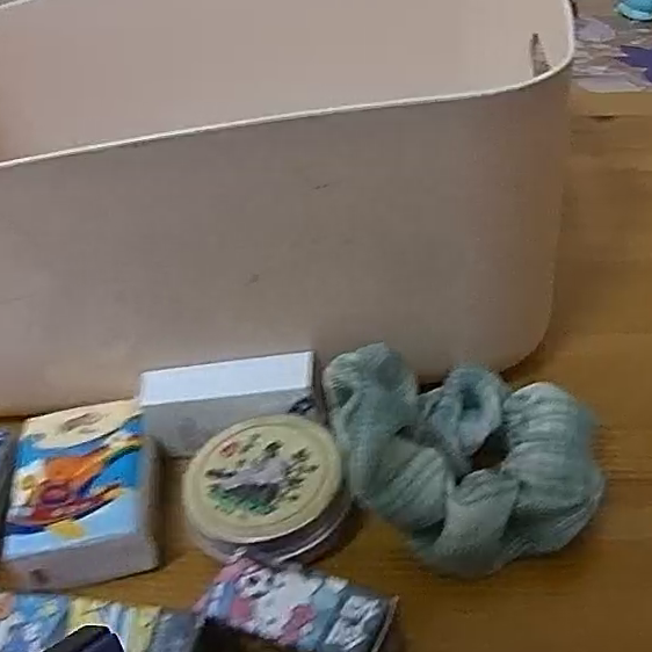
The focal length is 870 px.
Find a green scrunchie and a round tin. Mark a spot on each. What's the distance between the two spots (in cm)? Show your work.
Green scrunchie: at (411, 443), depth ≈ 24.4 cm
Round tin: at (262, 486), depth ≈ 26.0 cm
Difference in the image plane ≈ 4.7 cm
Depth difference = 26.0 − 24.4 = 1.6 cm
Distance = √(difference in the image plane² + depth difference²) = √(4.7² + 1.6²) = 5.0 cm
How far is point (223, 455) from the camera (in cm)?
27.1
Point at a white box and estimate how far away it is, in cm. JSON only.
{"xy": [192, 401], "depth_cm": 27.8}
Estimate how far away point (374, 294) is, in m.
0.268
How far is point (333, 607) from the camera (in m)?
0.225
